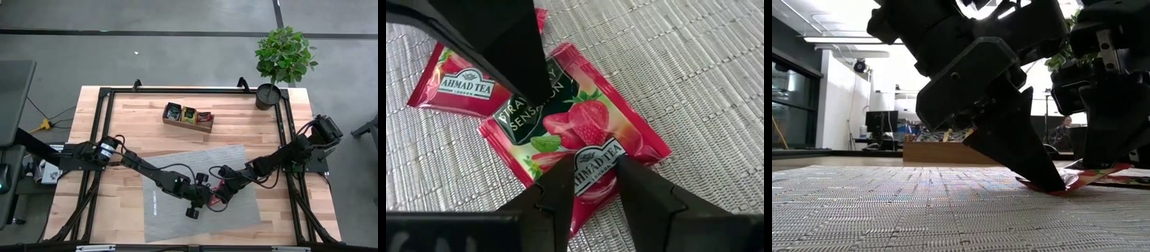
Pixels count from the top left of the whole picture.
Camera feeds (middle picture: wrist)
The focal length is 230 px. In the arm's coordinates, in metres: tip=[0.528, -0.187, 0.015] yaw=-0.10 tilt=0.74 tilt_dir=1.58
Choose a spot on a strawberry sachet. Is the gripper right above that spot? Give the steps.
Strawberry sachet: pixel (578, 133)
Spot straight below the gripper: (601, 168)
Error right in the image ≈ -0.010 m
Error up in the image ≈ 0.015 m
Image right, in the arm's axes = (cos(yaw), sin(yaw)) = (cos(-0.10), sin(-0.10)) = (0.995, -0.100)
Image up, in the arm's axes = (-sin(yaw), cos(yaw)) = (0.100, 0.995)
Move = error right · image right + error up · image up = -0.010 · (0.995, -0.100) + 0.015 · (0.100, 0.995) = (-0.008, 0.016) m
Target = tip + move = (0.528, -0.187) + (-0.008, 0.016) = (0.520, -0.171) m
Length of the move = √((-0.008)² + 0.016²) = 0.018 m
Lined up (within 0.02 m)? 0.018 < 0.02, so yes
